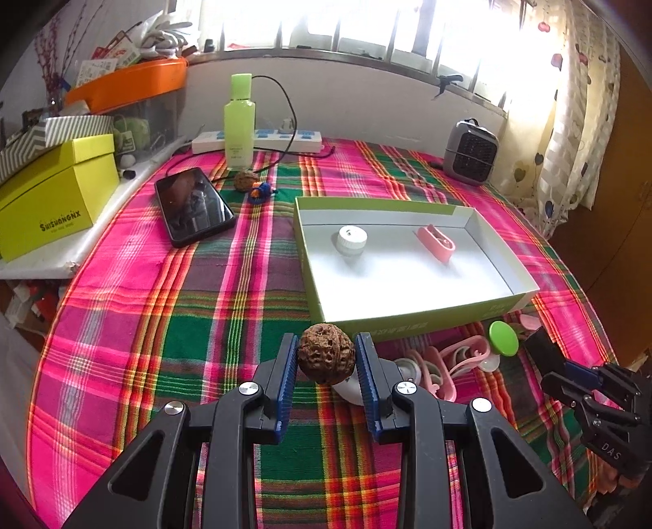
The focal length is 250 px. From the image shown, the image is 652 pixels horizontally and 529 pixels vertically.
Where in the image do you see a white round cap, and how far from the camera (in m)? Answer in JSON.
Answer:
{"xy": [351, 240], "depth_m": 0.225}

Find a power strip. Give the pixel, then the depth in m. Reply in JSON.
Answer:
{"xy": [261, 140], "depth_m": 0.399}

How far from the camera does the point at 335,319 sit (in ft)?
0.616

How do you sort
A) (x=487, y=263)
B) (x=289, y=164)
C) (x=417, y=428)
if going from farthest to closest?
(x=289, y=164) > (x=487, y=263) > (x=417, y=428)

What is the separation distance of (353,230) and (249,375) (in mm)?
159

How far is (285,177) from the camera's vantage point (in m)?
0.343

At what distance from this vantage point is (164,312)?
0.170 m

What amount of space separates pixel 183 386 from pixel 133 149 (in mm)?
496

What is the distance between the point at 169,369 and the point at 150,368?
16 millimetres

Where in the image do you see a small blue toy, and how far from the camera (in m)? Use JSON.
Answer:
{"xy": [261, 191], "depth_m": 0.279}

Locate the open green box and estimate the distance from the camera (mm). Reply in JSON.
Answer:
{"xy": [412, 321], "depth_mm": 164}

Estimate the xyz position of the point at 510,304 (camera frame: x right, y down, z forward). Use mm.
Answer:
(180, 28, 195)

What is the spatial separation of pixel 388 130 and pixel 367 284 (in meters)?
0.561

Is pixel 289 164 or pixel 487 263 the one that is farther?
pixel 289 164

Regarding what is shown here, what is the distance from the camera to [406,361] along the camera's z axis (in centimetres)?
15.1

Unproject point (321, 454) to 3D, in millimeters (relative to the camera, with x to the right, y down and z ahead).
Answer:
(-3, 106, 122)

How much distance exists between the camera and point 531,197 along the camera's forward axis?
2.010 ft

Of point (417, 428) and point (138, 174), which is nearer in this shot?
point (417, 428)

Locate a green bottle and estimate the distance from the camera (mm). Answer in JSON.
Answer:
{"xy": [239, 121], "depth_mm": 293}

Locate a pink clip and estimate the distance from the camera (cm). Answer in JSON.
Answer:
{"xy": [436, 243], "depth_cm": 25.1}

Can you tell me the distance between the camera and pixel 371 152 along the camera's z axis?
481 mm

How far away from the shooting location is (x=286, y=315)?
0.186m

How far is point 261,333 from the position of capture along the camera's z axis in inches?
6.83
